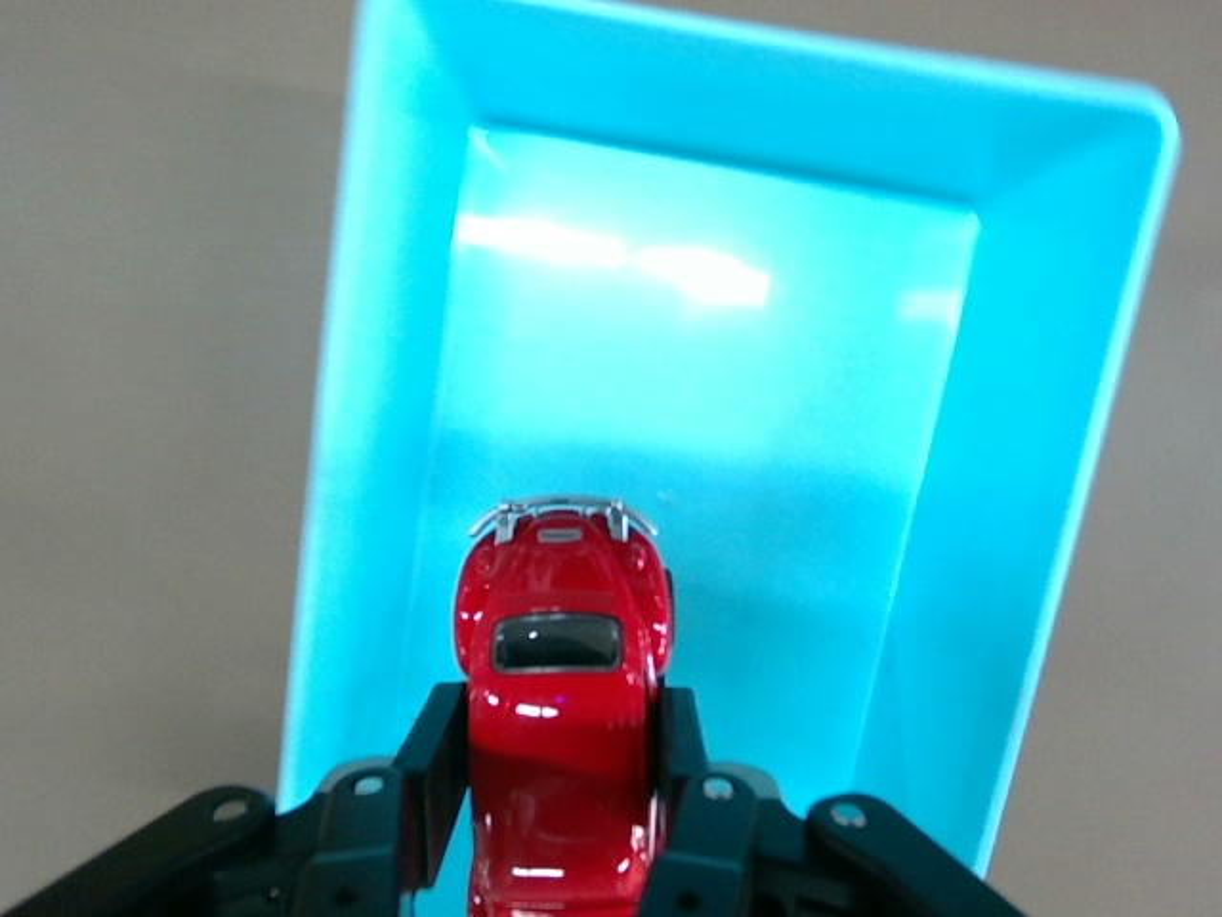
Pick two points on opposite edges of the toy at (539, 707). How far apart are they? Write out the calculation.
Physical span ≈ 3.7 cm
Opposite edges: (466, 707), (659, 707)
Apparent span = 659 - 466 = 193 px
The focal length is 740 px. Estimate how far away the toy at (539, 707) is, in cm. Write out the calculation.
Distance from the camera = focal length · physical span / apparent span = 740 · 3.7 / 193 = 14.2 cm
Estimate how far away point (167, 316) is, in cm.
32.6
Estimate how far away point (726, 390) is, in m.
0.327
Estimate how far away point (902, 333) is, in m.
0.321
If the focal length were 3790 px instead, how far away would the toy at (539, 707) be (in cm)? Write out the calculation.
Distance from the camera = focal length · physical span / apparent span = 3790 · 3.7 / 193 = 72.7 cm
